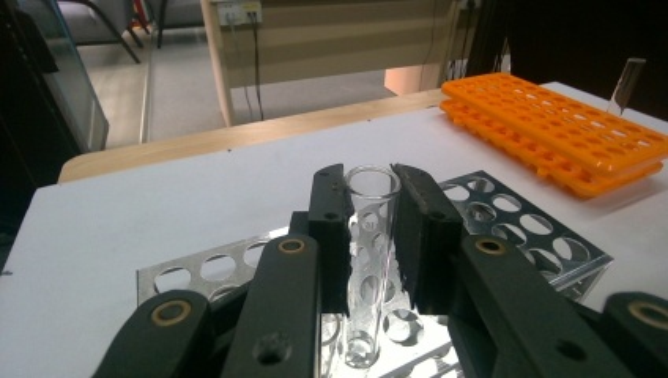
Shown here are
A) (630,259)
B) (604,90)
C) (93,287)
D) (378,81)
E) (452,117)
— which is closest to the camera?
(93,287)

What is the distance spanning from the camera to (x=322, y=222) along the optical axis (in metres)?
0.08

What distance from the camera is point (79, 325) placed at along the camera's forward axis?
0.770 feet

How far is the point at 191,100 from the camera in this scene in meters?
2.28

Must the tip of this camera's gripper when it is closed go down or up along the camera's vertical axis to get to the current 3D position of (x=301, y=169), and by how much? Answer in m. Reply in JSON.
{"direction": "up", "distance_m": 0.025}

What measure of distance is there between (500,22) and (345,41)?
636 millimetres

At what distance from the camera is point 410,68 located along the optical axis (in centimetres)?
188.5

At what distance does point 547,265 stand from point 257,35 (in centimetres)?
145.8

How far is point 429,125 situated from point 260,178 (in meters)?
0.25

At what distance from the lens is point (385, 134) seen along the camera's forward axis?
0.46 meters

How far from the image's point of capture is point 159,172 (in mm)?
384

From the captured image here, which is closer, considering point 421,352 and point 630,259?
point 421,352

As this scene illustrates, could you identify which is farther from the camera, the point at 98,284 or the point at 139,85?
the point at 139,85

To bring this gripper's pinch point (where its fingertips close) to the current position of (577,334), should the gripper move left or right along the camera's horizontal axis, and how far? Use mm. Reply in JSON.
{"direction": "right", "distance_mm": 27}

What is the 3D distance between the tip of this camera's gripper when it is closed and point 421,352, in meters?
0.08

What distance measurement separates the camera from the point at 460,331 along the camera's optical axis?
76 mm

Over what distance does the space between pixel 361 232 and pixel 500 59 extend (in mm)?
1627

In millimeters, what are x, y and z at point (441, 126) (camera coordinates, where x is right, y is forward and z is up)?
(151, 477, 87)

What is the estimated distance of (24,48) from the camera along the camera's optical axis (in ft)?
3.44

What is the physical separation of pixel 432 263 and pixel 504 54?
1.64 meters

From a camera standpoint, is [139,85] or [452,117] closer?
[452,117]

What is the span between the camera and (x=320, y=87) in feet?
7.65

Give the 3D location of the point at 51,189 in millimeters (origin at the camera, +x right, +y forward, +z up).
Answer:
(-299, 358, -1)

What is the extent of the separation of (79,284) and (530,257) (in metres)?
0.32

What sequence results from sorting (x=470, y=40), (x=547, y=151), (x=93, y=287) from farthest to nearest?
1. (x=470, y=40)
2. (x=547, y=151)
3. (x=93, y=287)

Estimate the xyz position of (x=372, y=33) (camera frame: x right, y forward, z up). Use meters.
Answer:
(0.175, 1.540, 0.702)

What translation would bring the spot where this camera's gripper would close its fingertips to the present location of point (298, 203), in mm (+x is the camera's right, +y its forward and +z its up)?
(-45, 229, -13)
